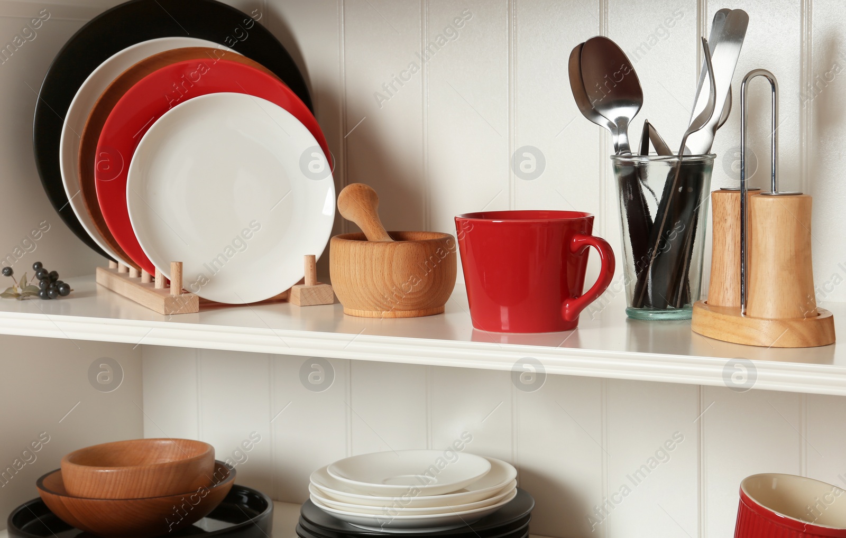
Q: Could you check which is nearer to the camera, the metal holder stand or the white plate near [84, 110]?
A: The metal holder stand
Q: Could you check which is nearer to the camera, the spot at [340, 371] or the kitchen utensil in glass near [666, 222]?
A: The kitchen utensil in glass near [666, 222]
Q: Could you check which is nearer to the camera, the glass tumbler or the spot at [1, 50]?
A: The glass tumbler
